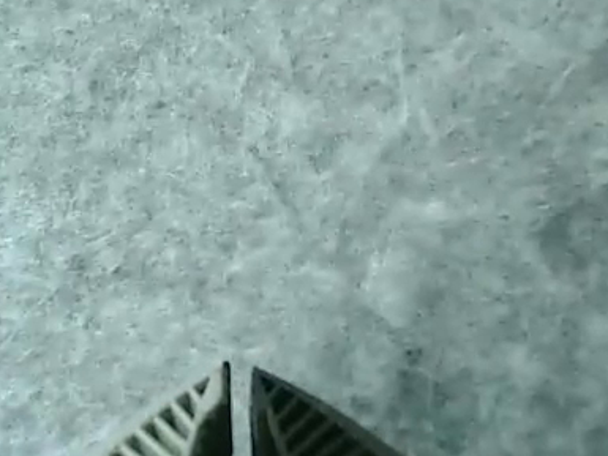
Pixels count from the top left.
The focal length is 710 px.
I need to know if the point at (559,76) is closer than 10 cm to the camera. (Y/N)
N.
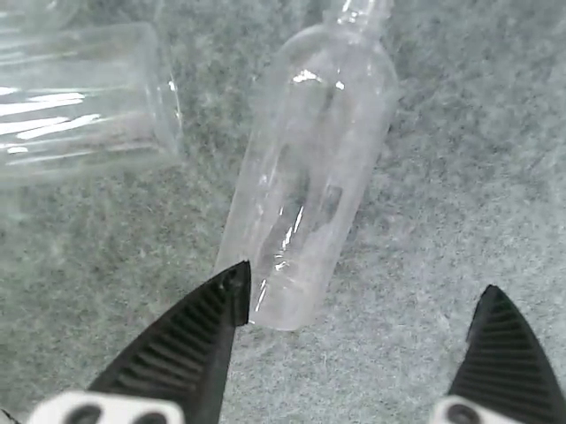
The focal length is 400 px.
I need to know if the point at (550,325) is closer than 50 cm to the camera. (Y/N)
Y.
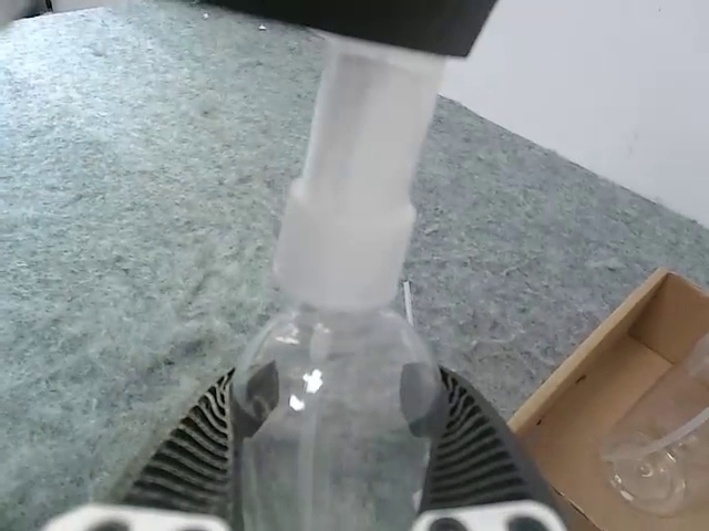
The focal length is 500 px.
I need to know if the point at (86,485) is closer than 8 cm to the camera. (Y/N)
N.
